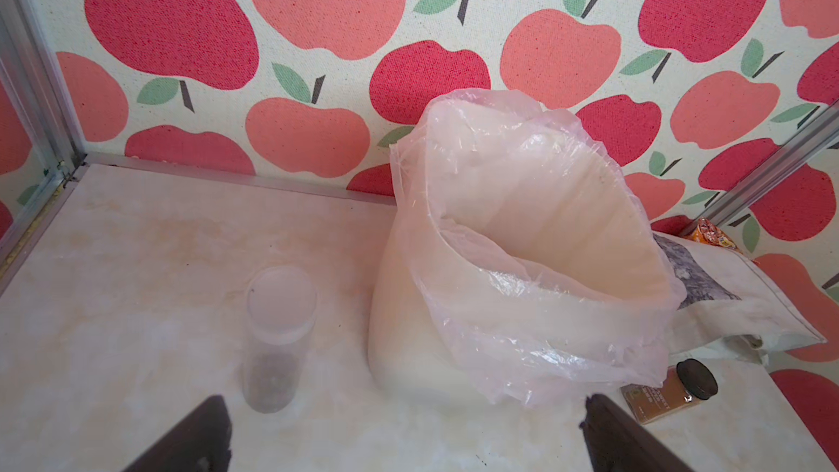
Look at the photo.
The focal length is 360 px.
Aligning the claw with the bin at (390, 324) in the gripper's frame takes 0.7 inches to the left and 6.6 inches down.
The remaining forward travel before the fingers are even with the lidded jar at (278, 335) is 5.1 inches.
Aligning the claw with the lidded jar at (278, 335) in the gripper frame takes 3.6 inches to the left and 4.2 inches down.
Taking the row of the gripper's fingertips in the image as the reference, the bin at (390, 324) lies above it.
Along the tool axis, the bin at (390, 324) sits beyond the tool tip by 7.9 inches.
